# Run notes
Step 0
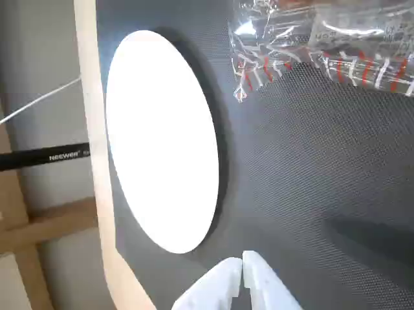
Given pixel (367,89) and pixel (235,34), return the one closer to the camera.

Pixel (367,89)

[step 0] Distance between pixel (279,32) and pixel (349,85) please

0.037m

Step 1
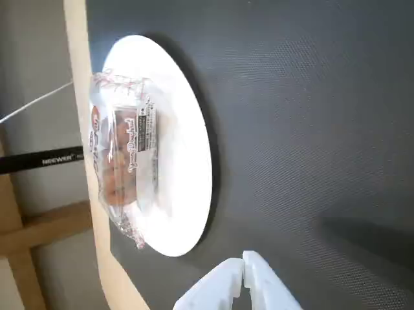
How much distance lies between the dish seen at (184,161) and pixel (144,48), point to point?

0.082m

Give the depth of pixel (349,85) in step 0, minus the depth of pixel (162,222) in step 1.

-0.144m

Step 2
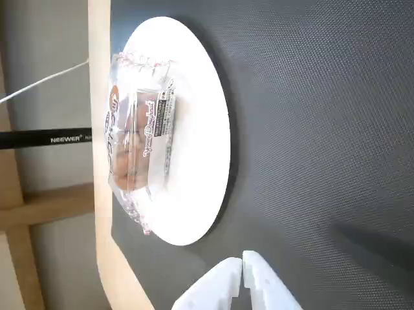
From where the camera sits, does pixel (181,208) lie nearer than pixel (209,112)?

Nope

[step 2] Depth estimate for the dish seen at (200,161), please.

0.196m

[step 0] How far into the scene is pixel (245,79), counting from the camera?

0.155m

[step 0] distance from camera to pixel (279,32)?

0.136m

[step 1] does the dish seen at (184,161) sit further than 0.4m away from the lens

Nope

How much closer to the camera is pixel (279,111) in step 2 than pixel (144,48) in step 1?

0.075m

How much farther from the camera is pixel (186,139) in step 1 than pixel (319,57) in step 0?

0.091m

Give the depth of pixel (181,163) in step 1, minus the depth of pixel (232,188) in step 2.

0.045m

